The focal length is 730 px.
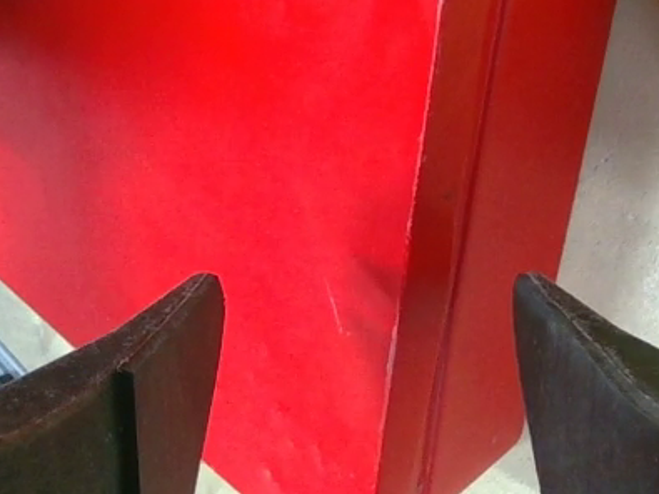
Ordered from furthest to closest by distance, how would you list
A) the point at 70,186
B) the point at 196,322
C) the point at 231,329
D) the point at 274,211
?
the point at 70,186 → the point at 231,329 → the point at 274,211 → the point at 196,322

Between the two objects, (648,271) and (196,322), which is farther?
(648,271)

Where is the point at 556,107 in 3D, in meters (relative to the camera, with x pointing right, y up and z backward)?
(0.054, 0.033, -0.169)

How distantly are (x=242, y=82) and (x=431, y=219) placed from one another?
5.9 centimetres

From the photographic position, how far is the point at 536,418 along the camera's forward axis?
12.7 centimetres

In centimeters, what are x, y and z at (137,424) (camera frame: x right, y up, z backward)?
(-2.5, -2.3, -9.7)

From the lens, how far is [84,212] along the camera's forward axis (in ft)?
0.809

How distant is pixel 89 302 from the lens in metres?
0.258

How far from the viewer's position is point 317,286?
16.8 cm

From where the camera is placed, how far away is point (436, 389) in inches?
6.76

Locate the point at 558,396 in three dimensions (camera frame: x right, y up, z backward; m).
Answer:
(0.036, -0.023, -0.112)

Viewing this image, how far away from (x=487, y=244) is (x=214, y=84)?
77mm

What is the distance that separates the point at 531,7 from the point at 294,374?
4.01 inches

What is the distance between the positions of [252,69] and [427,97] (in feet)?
0.168

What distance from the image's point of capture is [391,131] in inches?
5.68

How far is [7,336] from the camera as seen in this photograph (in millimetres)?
513

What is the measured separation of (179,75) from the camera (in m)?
0.189

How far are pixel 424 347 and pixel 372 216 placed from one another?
3.3cm

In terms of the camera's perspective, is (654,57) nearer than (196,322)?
No

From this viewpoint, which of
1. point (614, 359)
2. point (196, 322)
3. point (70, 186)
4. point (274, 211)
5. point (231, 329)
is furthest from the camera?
point (70, 186)

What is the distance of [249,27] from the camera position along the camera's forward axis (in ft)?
0.548

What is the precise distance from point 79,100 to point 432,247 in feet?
0.445

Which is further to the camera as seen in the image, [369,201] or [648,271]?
[648,271]
